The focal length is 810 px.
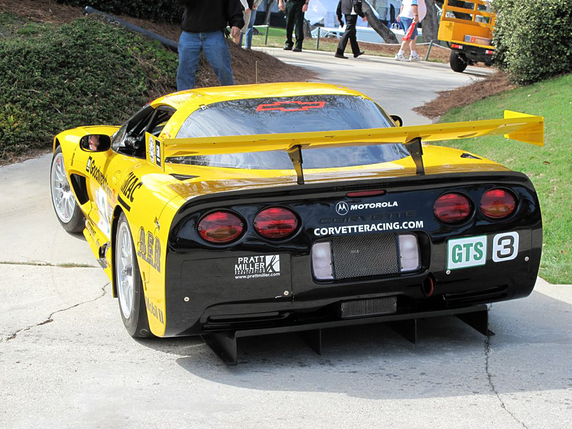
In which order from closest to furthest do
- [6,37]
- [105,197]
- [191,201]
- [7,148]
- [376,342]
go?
[191,201] < [376,342] < [105,197] < [7,148] < [6,37]

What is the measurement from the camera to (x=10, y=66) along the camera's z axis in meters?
10.00

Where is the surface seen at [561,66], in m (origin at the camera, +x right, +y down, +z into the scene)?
(4.22, -2.27, 12.37)

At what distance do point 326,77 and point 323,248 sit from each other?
11644 mm

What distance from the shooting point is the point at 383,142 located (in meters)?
3.83

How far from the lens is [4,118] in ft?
30.6

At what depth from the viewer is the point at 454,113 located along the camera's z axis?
11775 millimetres

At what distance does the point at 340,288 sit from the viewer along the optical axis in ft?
12.5

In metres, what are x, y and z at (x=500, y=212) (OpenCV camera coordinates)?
(1.07, -0.01, 4.02)

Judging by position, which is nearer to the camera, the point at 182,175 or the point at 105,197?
the point at 182,175

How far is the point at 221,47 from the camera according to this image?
942cm

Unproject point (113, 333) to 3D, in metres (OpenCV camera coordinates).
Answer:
(-0.96, 0.66, 4.49)

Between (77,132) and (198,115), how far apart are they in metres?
2.07

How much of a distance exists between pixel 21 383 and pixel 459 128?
2391 mm

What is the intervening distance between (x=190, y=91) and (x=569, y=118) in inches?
222

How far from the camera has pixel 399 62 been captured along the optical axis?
20280 millimetres

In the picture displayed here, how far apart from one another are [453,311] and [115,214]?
1.94 m

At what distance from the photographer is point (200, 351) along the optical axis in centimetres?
422

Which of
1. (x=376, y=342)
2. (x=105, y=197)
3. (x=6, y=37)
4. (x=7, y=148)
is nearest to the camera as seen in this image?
(x=376, y=342)

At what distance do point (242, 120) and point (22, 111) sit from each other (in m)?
5.67

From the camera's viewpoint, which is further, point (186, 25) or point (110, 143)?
point (186, 25)

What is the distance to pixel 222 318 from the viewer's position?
149 inches

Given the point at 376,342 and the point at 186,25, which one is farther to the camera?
the point at 186,25
